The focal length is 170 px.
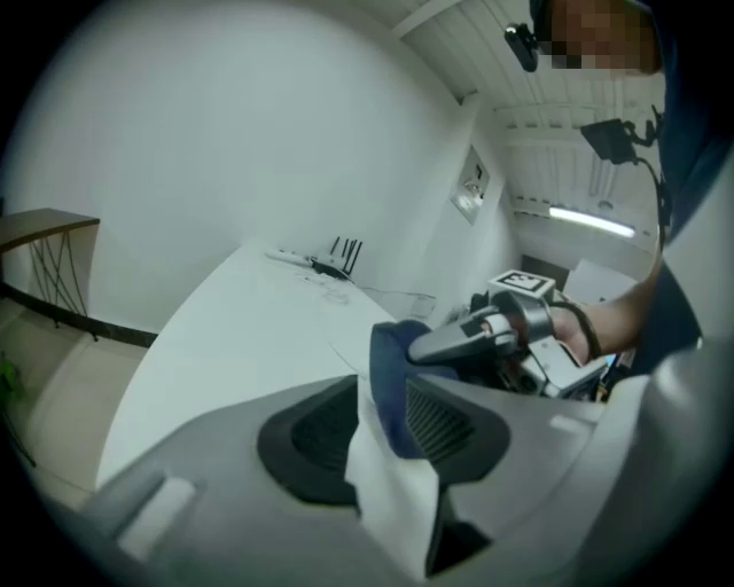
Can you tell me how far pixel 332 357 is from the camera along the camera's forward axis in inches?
12.02

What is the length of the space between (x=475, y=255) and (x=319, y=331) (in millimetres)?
1880

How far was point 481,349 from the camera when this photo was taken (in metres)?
0.13

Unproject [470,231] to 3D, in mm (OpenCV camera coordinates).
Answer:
(929, -582, 1480)

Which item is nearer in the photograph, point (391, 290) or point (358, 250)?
point (358, 250)

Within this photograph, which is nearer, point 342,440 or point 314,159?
point 342,440

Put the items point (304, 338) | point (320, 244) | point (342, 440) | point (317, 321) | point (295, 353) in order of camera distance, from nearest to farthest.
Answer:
1. point (342, 440)
2. point (295, 353)
3. point (304, 338)
4. point (317, 321)
5. point (320, 244)

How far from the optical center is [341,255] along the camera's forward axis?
1.16m

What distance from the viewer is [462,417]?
0.06 m

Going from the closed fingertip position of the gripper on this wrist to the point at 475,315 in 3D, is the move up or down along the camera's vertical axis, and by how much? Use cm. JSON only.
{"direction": "up", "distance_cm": 3.0}

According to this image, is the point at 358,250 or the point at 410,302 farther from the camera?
the point at 410,302

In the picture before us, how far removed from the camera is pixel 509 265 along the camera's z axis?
284.1 centimetres

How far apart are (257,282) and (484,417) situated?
0.58 metres

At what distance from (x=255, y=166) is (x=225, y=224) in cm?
34.8

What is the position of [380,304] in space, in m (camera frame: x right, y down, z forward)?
(0.047, 0.093, 1.253)

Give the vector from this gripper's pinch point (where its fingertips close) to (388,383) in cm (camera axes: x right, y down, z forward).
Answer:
(0.5, 3.2, 3.8)

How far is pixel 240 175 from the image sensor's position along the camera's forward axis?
67.2 cm

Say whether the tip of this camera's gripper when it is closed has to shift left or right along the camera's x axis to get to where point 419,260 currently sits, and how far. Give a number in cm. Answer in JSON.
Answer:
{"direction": "right", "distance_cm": 33.6}

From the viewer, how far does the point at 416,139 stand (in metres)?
1.06

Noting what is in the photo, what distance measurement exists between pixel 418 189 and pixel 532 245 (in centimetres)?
334.6

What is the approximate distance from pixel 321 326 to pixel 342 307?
0.16 m

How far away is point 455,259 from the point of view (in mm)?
1520

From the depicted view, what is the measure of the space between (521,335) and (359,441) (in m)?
0.21

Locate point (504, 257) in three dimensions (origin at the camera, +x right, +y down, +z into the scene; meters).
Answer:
(2.254, -0.594, 2.550)

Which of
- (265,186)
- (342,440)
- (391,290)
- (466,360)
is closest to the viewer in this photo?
(342,440)

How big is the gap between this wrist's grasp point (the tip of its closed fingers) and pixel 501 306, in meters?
0.13

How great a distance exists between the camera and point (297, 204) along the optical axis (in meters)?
0.90
